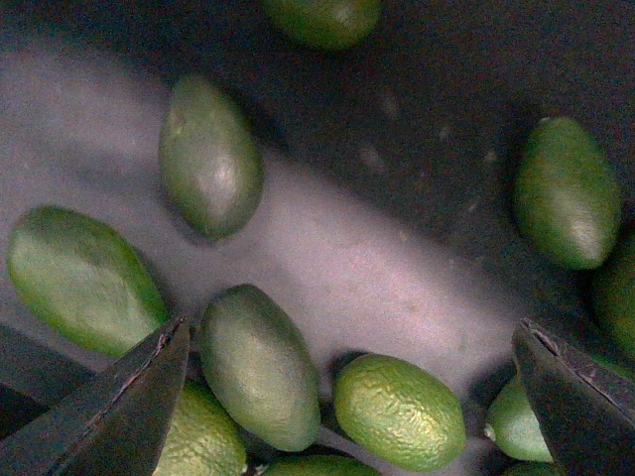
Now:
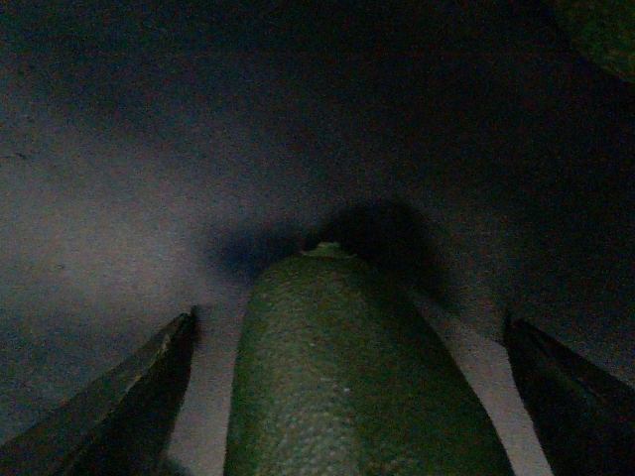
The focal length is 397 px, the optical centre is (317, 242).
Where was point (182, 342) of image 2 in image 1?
on the gripper
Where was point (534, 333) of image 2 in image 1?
on the gripper
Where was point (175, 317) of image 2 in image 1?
on the gripper
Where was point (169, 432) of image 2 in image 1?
on the gripper
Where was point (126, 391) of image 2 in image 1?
on the gripper
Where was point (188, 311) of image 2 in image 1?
on the gripper
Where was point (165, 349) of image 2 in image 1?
on the gripper
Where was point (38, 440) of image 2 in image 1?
on the gripper
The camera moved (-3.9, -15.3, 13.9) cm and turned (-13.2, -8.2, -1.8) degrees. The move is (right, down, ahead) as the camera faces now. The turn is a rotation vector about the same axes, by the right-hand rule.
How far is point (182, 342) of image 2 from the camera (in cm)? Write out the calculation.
In image 1: it moves with the camera, so can't triangulate
Estimated depth ≈ 9.3 cm
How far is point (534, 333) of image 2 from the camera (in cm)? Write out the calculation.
In image 1: it moves with the camera, so can't triangulate
Estimated depth ≈ 9.4 cm
